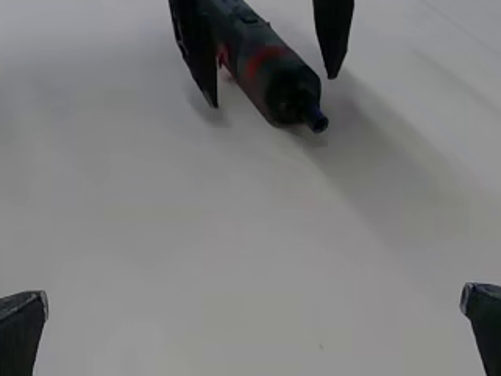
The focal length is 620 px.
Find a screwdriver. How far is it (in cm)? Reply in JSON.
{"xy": [261, 60], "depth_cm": 33.7}
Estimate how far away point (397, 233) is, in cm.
27.7
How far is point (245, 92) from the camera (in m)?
0.359
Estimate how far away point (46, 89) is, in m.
0.367
